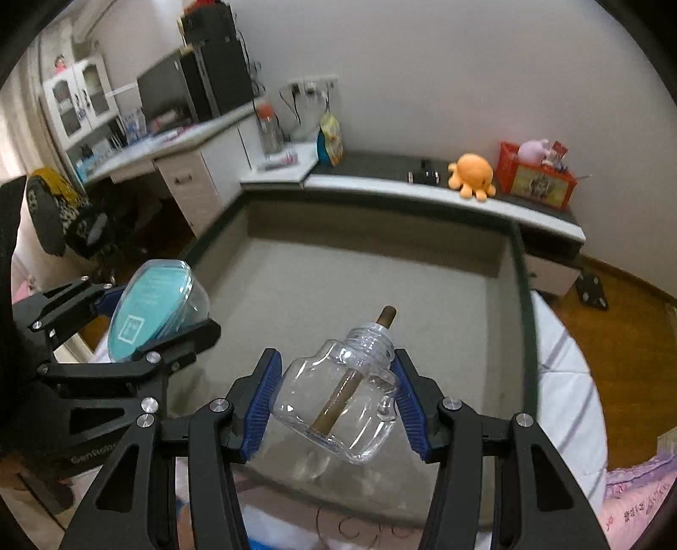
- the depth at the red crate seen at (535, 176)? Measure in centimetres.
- 69.9 cm from the camera.
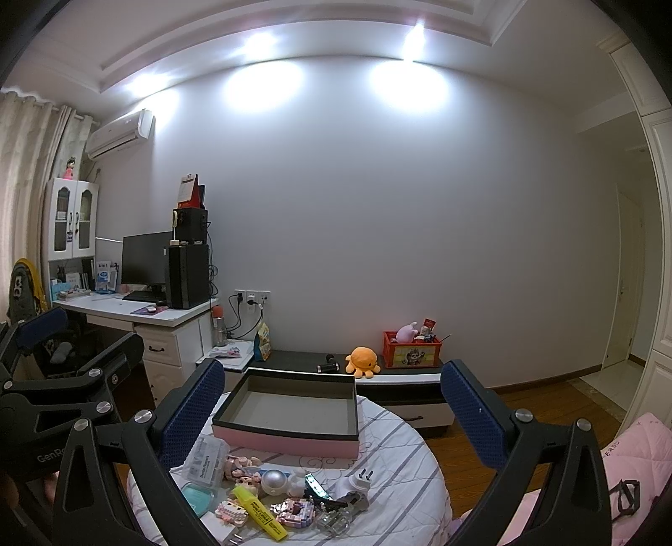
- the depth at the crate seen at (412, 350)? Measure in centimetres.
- 140.4 cm from the camera.
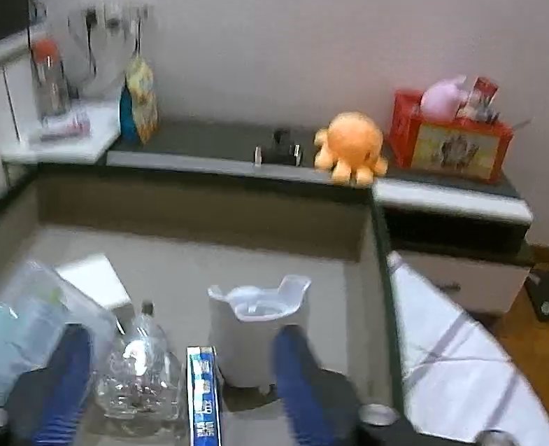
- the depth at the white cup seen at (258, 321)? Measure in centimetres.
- 21.0 cm from the camera.
